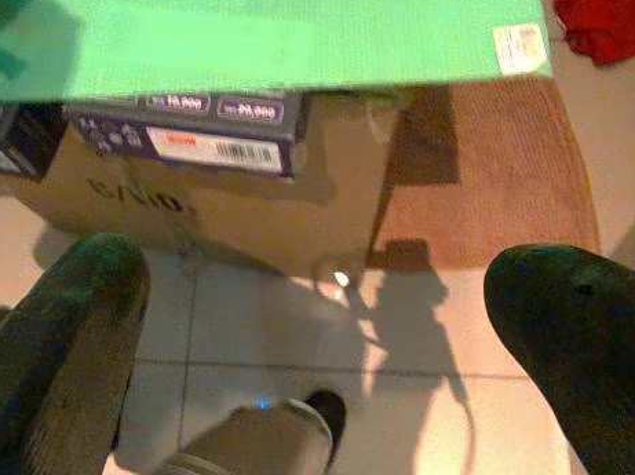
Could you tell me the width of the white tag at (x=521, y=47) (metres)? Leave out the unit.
0.024
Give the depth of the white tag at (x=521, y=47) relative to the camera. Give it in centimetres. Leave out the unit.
28.7
